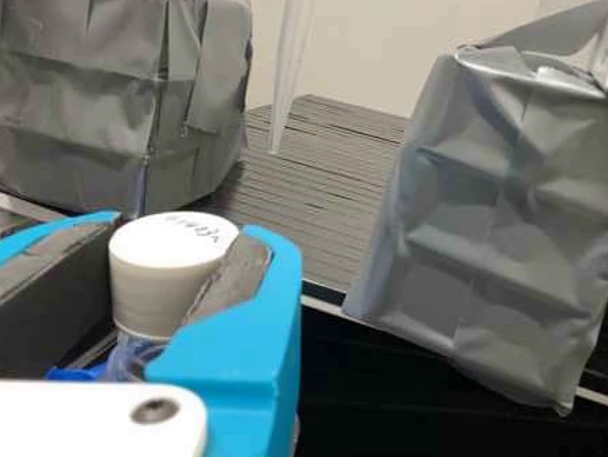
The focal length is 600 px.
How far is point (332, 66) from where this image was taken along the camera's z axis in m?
0.77

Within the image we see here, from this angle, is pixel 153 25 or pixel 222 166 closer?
pixel 153 25

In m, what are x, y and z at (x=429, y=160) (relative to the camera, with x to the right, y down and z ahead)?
(0.045, -0.024, 0.213)

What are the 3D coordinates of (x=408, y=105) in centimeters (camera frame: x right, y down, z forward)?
(13.2, -15.5, 74.1)

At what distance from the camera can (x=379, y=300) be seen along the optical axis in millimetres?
238

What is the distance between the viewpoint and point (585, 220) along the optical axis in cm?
19.9

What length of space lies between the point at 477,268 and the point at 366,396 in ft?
0.33

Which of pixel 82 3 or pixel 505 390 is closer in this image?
pixel 505 390

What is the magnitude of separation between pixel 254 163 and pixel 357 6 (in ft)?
1.27

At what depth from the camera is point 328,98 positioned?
0.78m

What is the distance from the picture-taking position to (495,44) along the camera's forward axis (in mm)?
246

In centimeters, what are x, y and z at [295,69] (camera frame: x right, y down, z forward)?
(-0.3, -5.9, 22.2)

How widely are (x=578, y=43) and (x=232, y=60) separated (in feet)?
0.58

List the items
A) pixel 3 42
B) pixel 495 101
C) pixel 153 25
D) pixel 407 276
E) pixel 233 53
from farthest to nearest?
pixel 233 53 → pixel 3 42 → pixel 153 25 → pixel 407 276 → pixel 495 101

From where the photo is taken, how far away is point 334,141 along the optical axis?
0.55 metres

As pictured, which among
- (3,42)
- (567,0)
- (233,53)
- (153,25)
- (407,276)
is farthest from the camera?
(567,0)

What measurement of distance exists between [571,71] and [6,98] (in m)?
0.25

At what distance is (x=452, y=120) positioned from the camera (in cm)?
20.5

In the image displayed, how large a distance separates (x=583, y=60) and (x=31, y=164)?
264mm

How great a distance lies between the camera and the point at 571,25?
241mm

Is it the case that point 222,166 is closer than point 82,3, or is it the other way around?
point 82,3

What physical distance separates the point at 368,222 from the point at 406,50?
432 mm

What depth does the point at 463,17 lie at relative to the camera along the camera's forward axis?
0.69 m
